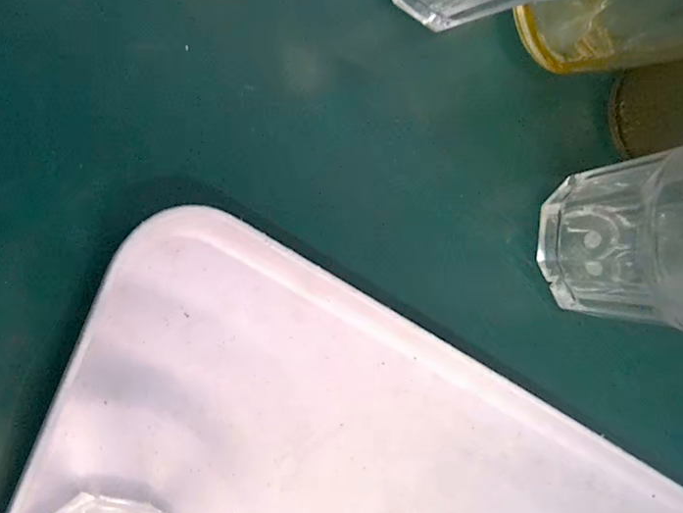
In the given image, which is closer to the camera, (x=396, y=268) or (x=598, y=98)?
(x=396, y=268)

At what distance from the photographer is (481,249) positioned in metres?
0.328

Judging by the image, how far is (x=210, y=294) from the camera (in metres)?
0.235

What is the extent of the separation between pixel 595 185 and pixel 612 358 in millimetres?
95

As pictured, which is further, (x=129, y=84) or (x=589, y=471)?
(x=589, y=471)

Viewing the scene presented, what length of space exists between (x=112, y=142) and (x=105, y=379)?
0.248ft

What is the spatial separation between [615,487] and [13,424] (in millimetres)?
301

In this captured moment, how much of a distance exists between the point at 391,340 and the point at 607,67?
0.526 ft

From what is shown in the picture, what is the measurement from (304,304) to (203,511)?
0.080 meters

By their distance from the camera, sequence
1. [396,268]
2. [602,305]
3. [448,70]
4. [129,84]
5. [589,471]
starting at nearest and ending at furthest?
[129,84], [396,268], [448,70], [602,305], [589,471]

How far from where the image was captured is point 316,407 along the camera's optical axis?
26.4 cm

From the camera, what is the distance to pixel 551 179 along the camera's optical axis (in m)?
0.359

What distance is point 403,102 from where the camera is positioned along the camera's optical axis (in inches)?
11.84

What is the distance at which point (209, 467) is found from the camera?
23.4cm

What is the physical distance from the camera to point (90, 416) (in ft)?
0.677

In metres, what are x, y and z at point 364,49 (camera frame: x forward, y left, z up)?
(0.288, -0.007, 0.081)

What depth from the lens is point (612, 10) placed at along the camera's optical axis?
308 mm

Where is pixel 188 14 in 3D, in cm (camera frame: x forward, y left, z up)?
(23.6, 5.8, 8.4)

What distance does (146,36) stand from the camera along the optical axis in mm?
225

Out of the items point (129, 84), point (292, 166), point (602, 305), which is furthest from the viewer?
point (602, 305)

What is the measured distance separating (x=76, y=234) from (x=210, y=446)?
8.5 centimetres

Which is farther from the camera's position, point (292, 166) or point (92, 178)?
point (292, 166)

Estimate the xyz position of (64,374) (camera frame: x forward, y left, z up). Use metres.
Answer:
(0.197, 0.089, -0.036)
